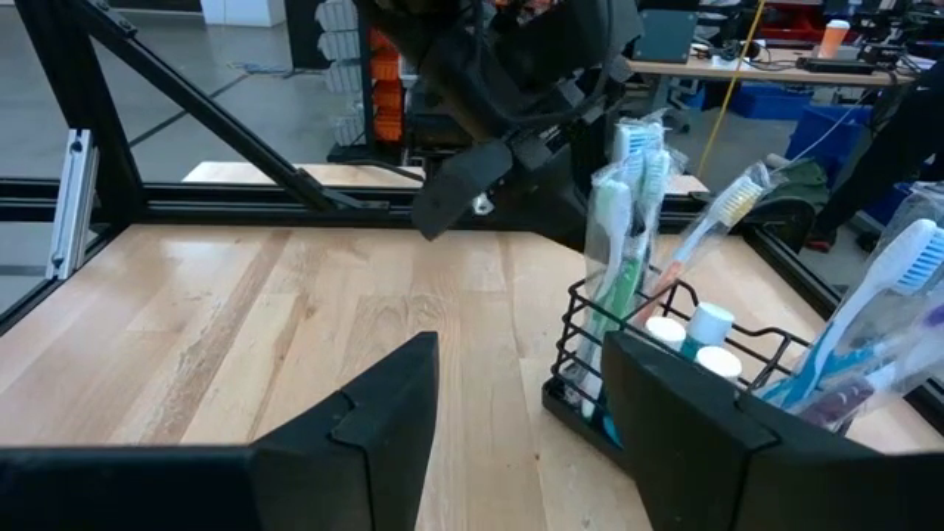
The forward offset of the toothbrush located at column 903, row 267 from the gripper's fingertips along the gripper's axis is 76 mm.
Laterally, the toothbrush located at column 903, row 267 lies away from the gripper tips by 155 mm right.
